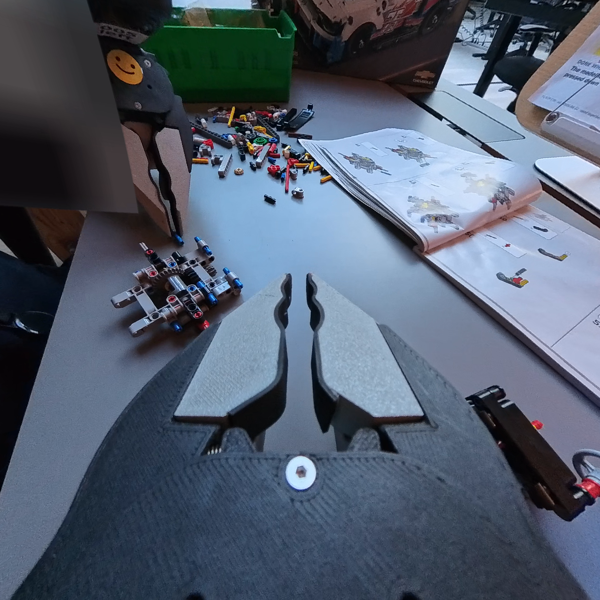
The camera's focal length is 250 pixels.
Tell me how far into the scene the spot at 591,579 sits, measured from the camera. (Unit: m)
0.128 m.

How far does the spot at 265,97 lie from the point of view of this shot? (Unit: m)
0.495 m.

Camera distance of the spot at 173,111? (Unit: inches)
9.8 in.

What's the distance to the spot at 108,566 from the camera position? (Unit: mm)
39 mm.

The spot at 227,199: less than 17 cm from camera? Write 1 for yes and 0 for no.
0

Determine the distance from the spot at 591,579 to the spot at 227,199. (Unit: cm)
40.0 cm.

